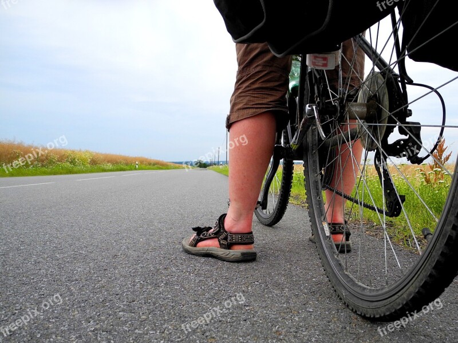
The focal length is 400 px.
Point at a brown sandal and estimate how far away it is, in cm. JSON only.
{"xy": [222, 243], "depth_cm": 142.4}
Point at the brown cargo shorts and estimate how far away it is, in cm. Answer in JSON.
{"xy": [273, 81], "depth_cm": 134.5}
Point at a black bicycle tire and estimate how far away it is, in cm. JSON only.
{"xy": [281, 194], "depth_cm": 174.3}
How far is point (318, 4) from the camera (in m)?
0.900
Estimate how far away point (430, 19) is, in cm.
91.6
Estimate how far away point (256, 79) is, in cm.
134.3
